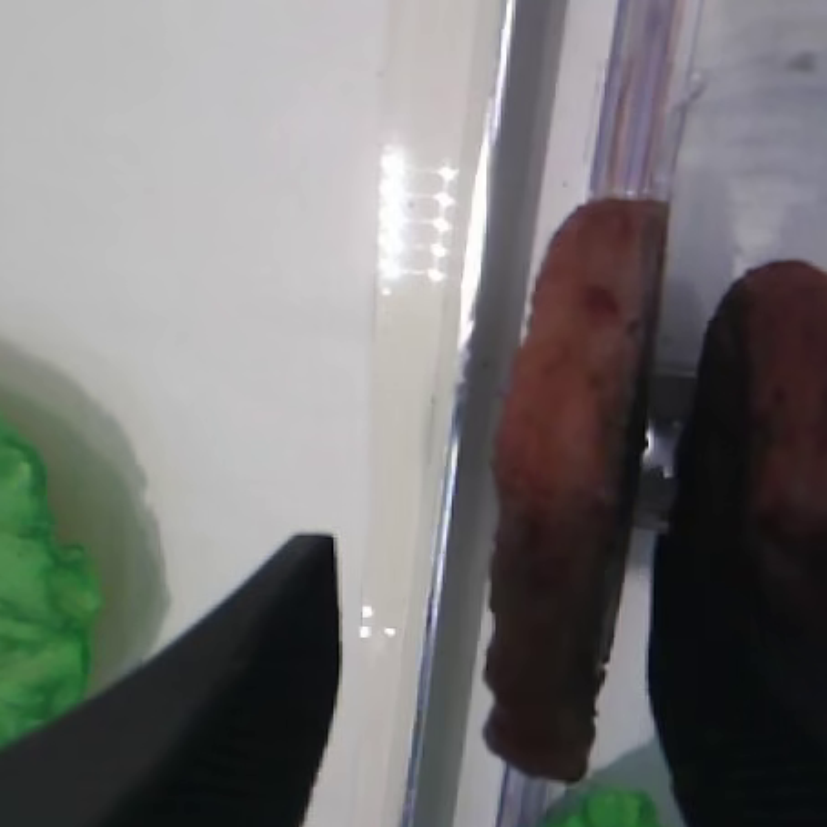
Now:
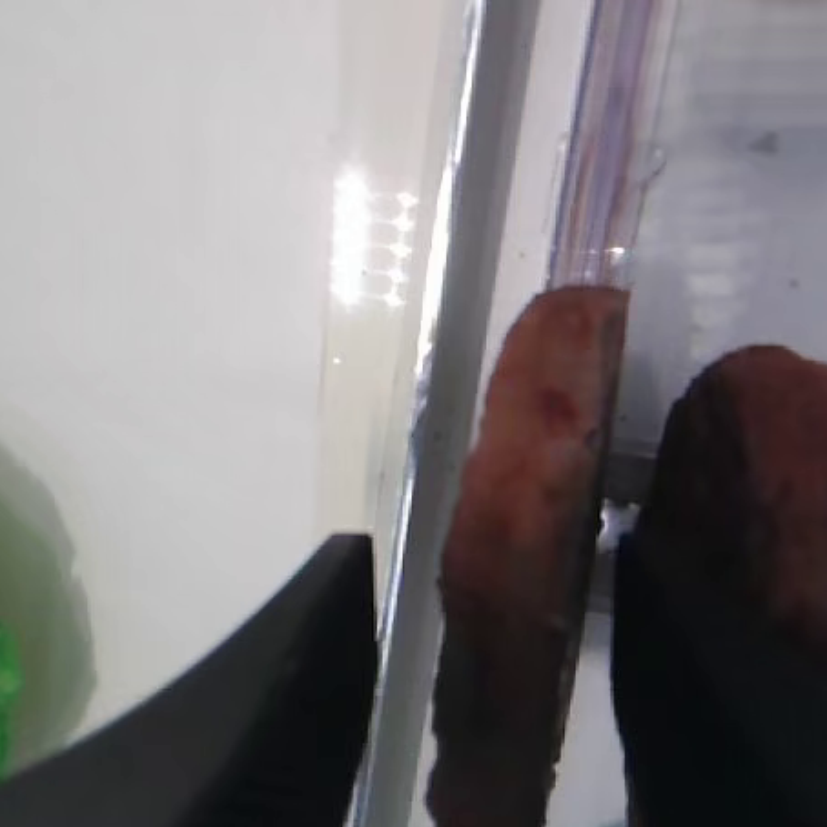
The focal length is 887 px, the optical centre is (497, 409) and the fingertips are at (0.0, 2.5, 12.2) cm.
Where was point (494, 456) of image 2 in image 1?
[541, 347]
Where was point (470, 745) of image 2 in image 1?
[525, 615]
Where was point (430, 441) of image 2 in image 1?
[479, 366]
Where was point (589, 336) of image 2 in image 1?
[630, 238]
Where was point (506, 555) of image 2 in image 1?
[554, 436]
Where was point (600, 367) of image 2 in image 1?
[640, 266]
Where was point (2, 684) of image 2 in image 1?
[83, 602]
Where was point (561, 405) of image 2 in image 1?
[604, 300]
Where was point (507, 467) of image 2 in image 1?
[554, 356]
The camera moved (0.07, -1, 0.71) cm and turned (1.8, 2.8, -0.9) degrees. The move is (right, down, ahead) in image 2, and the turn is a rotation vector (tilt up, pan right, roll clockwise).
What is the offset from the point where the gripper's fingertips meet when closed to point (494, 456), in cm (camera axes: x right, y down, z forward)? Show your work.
Match in image 1: (541, 347)
Lens distortion: small
Without the rotation = (541, 347) rotated by (-1.8, -2.8, 0.9) degrees = (498, 375)
Disparity in y = 375 - 456 = -81 px
Pixels from centre = 375 - 409 = -34 px
Depth = (focal length * move down - pixels from centre * move ahead) / disparity = (887 * (-1) - (-34) * 0.71) / (-81) = (-887 - (-24.14)) / (-81) = -862.86 / (-81) = 10.7 cm
Right of the camera = (x - centre x) * depth / focal length = (494 - 497) * 10.7 / 887 = 0.0 cm
Down from the camera = (y - centre y) * depth / focal length = (456 - 409) * 10.7 / 887 = 0.6 cm
Offset = (right, down, depth) - fingertips = (0.0, 0.6, 10.7) - (0.0, 2.5, 12.2) = (0.0, -1.9, -1.5) cm
Between the fingers? no
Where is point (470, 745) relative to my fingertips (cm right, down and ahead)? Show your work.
Match in image 1: (525, 615)
Lens distortion: small
Without the rotation = (525, 615) rotated by (-1.8, -2.8, 0.9) degrees = (478, 645)
Disparity in y = 645 - 745 = -100 px
Pixels from centre = 645 - 409 = 236 px
Depth = (focal length * move down - pixels from centre * move ahead) / disparity = (887 * (-1) - 236 * 0.71) / (-100) = (-887 - 167.56) / (-100) = -1054.56 / (-100) = 10.5 cm
Right of the camera = (x - centre x) * depth / focal length = (470 - 497) * 10.5 / 887 = -0.3 cm
Down from the camera = (y - centre y) * depth / focal length = (745 - 409) * 10.5 / 887 = 4.0 cm
Offset = (right, down, depth) - fingertips = (-0.3, 4.0, 10.5) - (0.0, 2.5, 12.2) = (-0.3, 1.5, -1.7) cm
Between the fingers? yes
